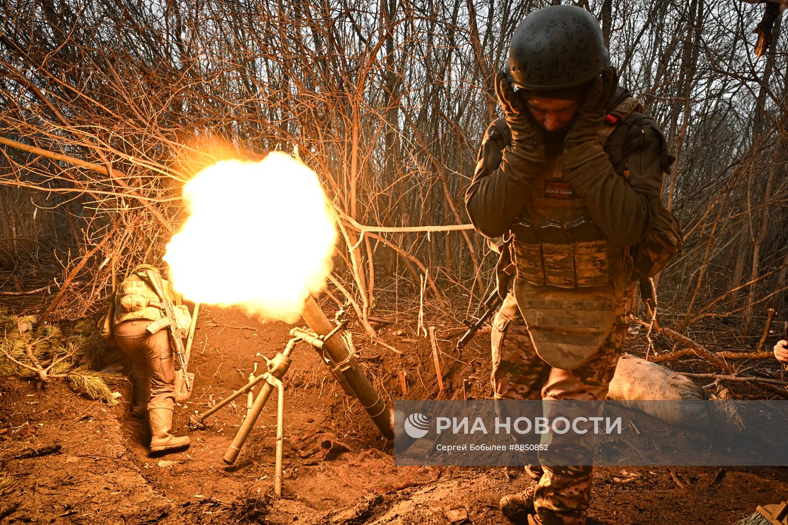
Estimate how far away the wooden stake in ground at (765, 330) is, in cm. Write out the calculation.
Endpoints: (771, 308), (759, 351)
Actual size ≈ 29.4 cm
Size in pixels = √((771 − 759)² + (351 − 308)²) = 45 px
Focal length ≈ 460 px
Distance = focal length × actual size / size in pixels = 460 × 29.4 / 45 = 300.5 cm
